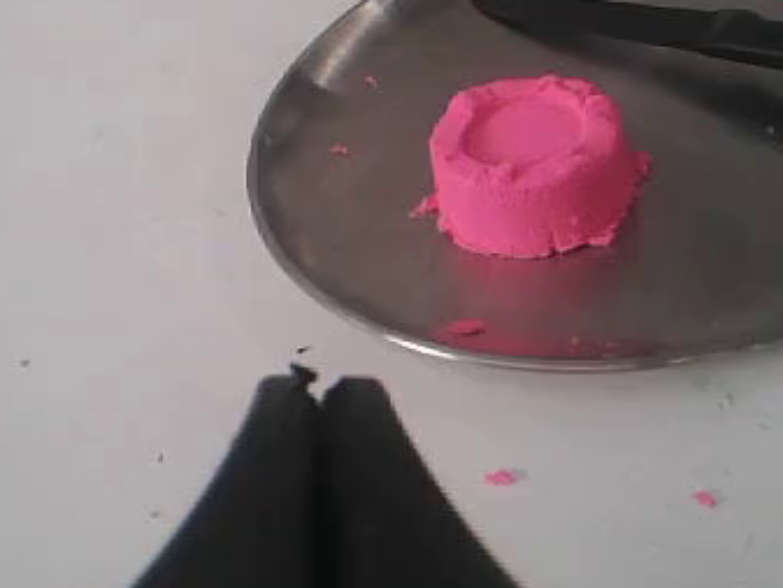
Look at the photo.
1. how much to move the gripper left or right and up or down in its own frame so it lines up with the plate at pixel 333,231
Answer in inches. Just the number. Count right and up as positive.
(+0.3, -3.6)
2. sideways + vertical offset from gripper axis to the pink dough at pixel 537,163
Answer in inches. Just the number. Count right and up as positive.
(+2.7, -2.1)
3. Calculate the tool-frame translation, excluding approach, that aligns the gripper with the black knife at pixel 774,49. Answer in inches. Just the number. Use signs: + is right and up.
(+5.8, -1.0)
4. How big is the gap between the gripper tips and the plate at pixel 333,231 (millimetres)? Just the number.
274
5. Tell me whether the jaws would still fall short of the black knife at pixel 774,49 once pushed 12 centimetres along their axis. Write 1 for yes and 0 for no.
1
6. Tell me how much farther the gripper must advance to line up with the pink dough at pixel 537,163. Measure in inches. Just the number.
8.9
